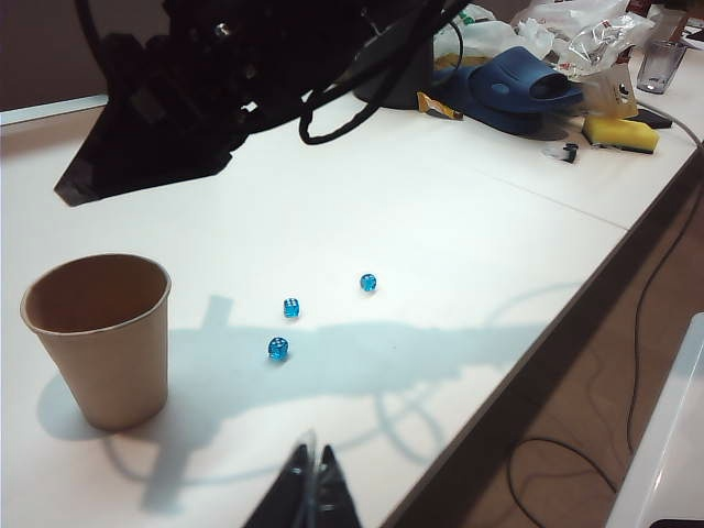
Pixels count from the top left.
Q1. How big is the sideways gap from the hand to the cup at pixel (99,336), and which way? No need to be exact. Tell me briefly.
A1. From here, 13 cm to the left.

Q2. Would you say the blue dice at pixel (292,309) is left or right of the gripper? Answer in a sentence.
A2. I'm going with left.

Q3. 60 cm forward along the gripper axis — would that still leave it short of the blue dice at pixel (292,309)? Reply YES or NO.
A3. NO

Q4. Tell me the along-axis distance from the gripper's tips to the cup at pixel (99,336). No need to be exact. Tell me briefly.
A4. Approx. 14 cm.

